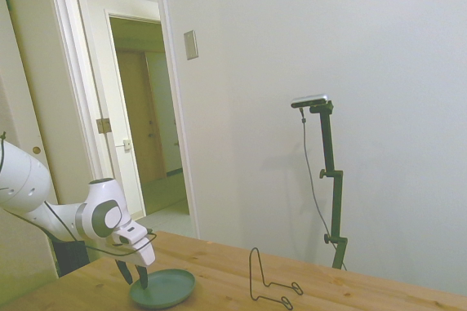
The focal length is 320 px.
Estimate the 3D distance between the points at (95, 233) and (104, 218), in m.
0.040
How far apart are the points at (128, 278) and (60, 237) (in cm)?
28.3
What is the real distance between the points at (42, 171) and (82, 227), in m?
0.208
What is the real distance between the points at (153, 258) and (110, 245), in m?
0.150
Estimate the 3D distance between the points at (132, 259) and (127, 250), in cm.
2.9
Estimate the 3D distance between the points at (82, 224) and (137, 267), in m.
0.233
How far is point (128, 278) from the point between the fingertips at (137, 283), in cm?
3.6
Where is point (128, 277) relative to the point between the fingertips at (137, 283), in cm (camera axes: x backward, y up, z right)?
-1.4, 1.4, -3.1
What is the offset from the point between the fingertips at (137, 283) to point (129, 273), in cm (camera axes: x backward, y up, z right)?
-1.6, 2.6, -2.9
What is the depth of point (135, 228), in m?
0.882
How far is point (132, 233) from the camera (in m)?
0.864
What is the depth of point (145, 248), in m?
0.873
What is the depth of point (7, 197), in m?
0.555
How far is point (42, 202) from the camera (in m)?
0.613
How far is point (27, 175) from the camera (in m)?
0.563
